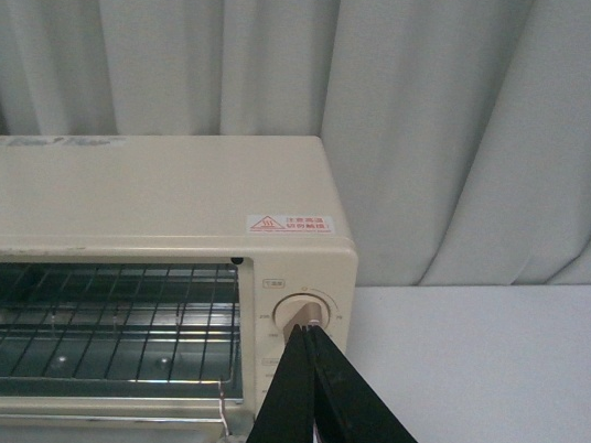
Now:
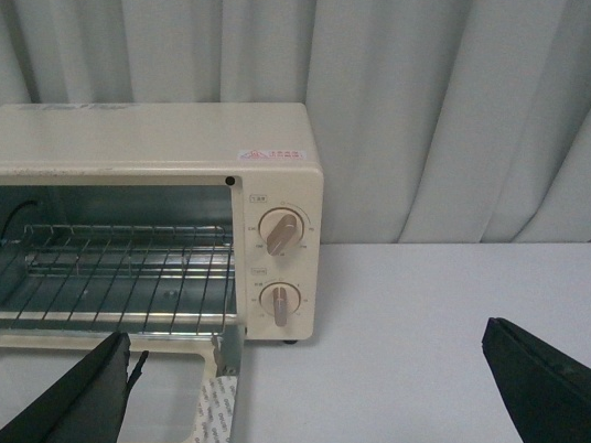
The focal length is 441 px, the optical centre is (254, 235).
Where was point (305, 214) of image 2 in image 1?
[333, 300]
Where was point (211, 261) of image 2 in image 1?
[209, 321]
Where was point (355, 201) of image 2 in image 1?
[374, 242]
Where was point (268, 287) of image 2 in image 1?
hidden
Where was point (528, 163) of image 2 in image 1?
[575, 202]
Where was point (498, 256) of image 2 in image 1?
[534, 302]
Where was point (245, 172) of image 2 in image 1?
[257, 253]
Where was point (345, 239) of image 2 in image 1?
[361, 282]
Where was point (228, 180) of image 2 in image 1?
[235, 259]
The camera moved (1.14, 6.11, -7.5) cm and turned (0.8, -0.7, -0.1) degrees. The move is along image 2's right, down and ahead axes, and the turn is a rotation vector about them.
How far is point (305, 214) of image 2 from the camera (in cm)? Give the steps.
Same point in image 1: (333, 300)
Lens distortion: small
Without the rotation = (333, 300) rotated by (-0.8, 0.7, 0.1) degrees = (339, 307)
Parallax in y = 307 - 214 = 93 px
Pixels from centre = 307 - 235 = 72 px
Depth = (focal length * move down - pixels from centre * move ahead) / parallax = (441 * 6.11 - 72 * (-7.5)) / 93 = (2694.51 - (-540)) / 93 = 3234.51 / 93 = 34.8 cm
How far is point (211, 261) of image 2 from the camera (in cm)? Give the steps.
Same point in image 1: (209, 321)
Lens distortion: small
Without the rotation = (209, 321) rotated by (-0.8, 0.7, 0.1) degrees = (214, 327)
Parallax in y = 327 - 261 = 66 px
Pixels from centre = 327 - 235 = 92 px
Depth = (focal length * move down - pixels from centre * move ahead) / parallax = (441 * 6.11 - 92 * (-7.5)) / 66 = (2694.51 - (-690)) / 66 = 3384.51 / 66 = 51.3 cm
